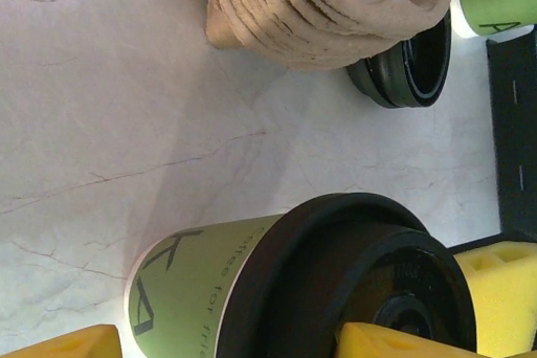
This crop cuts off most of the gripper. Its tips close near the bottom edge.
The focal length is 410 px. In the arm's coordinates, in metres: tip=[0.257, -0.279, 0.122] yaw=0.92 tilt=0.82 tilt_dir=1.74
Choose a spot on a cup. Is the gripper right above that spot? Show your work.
Cup: at (197, 305)
Where the gripper would land: (231, 346)
Error right in the picture ≈ 0.005 m (measured parallel to the ground, though from here the point appears left of the landing spot)
Error up in the picture ≈ 0.005 m
Picture right, in the arm's axes = (cos(yaw), sin(yaw)) = (cos(0.92), sin(0.92)) = (0.606, 0.796)
Picture up, in the arm's axes = (-sin(yaw), cos(yaw)) = (-0.796, 0.606)
Move = error right · picture right + error up · picture up = 0.005 · (0.606, 0.796) + 0.005 · (-0.796, 0.606) = (-0.001, 0.007) m
Goal = tip + move = (0.257, -0.279) + (-0.001, 0.007) = (0.256, -0.272) m
Distance to move = √((-0.001)² + 0.007²) = 0.007 m
Lined up (within 0.02 m)? 0.007 < 0.02, so yes
